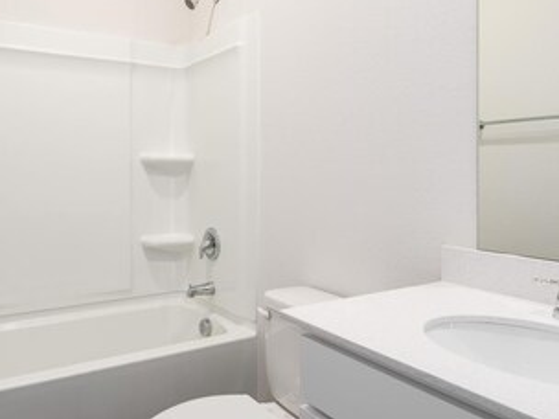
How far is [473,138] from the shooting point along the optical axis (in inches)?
52.2

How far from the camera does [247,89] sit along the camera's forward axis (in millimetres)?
2144

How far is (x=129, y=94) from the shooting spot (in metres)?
2.46

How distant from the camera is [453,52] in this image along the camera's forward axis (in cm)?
136

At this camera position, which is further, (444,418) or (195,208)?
(195,208)

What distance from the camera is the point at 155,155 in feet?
8.23

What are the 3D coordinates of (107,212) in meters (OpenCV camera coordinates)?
(-0.92, 0.01, 2.41)

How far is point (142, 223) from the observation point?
253 centimetres

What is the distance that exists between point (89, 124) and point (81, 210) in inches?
17.7

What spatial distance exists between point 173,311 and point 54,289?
628 millimetres

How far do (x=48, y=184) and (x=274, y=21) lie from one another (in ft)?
4.40

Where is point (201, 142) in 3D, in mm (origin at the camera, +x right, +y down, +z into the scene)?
(-439, -368, 2505)

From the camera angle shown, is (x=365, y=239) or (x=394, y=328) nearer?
(x=394, y=328)

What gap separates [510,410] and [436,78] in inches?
38.5

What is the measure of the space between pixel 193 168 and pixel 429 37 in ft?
5.04

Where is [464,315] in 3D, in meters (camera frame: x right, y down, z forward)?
(0.40, 0.23, 1.10)

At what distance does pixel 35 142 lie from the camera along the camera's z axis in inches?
86.0

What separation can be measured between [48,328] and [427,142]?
1876 millimetres

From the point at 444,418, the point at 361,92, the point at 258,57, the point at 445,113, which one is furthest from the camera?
the point at 258,57

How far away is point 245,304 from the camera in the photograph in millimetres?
2182

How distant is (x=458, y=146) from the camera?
53.6 inches

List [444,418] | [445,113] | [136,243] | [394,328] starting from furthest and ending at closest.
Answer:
[136,243] → [445,113] → [394,328] → [444,418]

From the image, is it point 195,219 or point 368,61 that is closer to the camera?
point 368,61
